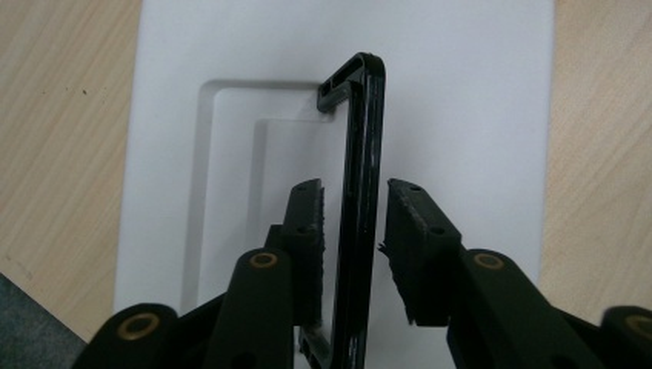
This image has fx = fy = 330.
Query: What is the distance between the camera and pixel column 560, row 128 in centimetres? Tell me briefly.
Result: Roughly 14.9 cm.
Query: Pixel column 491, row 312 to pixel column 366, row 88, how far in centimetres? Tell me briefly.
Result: Straight line: 5.1 cm.
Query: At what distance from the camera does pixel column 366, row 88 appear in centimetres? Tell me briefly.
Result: Looks like 7.6 cm.
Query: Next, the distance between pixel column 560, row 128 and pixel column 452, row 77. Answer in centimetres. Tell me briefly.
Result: Roughly 6.1 cm in a straight line.
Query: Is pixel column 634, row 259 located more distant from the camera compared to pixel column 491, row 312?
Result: Yes
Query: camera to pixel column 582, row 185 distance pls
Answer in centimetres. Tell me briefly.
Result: The camera is 14.7 cm from pixel column 582, row 185.
